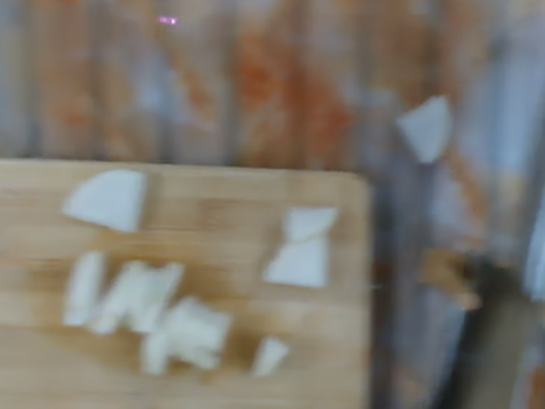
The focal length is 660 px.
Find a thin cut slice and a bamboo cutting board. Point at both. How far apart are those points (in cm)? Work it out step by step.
Thin cut slice: at (298, 268), depth ≈ 39.2 cm
Bamboo cutting board: at (15, 384), depth ≈ 40.4 cm
Gap in the image plane ≈ 18.7 cm
Depth gap = 40.4 - 39.2 = 1.2 cm
Distance = √(gap in the image plane² + depth gap²) = √(18.7² + 1.2²) = 18.7 cm
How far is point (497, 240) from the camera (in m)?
0.41
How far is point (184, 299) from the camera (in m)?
0.39
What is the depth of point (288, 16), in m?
0.40
